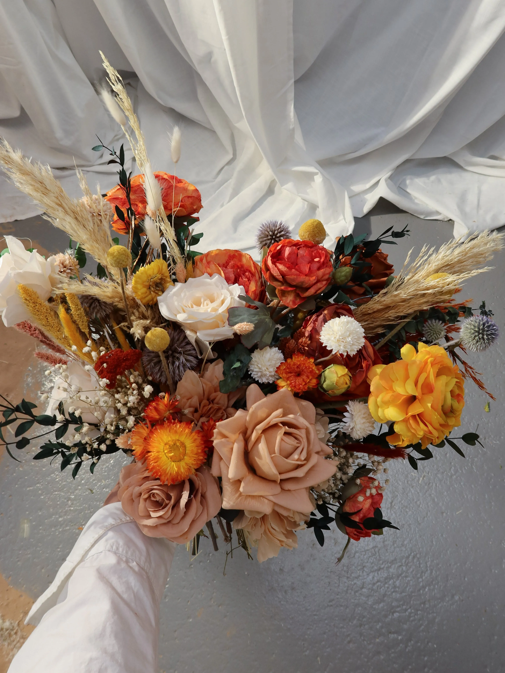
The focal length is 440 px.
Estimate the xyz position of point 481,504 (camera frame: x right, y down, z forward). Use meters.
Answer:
(0.60, 0.44, 1.15)

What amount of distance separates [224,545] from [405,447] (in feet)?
1.87

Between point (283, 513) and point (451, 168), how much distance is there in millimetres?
1931

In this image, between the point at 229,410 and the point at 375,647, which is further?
the point at 375,647

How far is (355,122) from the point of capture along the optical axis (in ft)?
6.40

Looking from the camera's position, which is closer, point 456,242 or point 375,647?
point 456,242

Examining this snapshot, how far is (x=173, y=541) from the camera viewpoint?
1.95 feet

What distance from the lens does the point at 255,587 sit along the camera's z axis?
1.01 m

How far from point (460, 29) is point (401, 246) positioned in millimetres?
836

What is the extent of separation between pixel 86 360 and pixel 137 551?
27 centimetres

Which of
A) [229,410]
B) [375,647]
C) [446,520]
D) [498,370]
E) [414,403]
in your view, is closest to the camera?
[414,403]

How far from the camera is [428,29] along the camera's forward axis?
68.2 inches

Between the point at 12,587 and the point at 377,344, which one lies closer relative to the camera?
the point at 377,344

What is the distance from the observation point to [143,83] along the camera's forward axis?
2.06 metres

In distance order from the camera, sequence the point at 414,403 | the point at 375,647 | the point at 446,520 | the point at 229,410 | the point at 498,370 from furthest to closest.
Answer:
the point at 498,370, the point at 446,520, the point at 375,647, the point at 229,410, the point at 414,403

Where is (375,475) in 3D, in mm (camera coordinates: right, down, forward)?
(195, 221, 696)

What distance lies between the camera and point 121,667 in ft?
1.53

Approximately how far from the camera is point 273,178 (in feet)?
6.39

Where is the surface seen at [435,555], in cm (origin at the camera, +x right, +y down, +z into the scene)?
(44, 53, 106)

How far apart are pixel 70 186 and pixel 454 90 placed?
1655mm

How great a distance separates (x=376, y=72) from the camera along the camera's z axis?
6.12 ft

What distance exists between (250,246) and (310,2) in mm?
974

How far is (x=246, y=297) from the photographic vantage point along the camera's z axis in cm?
62
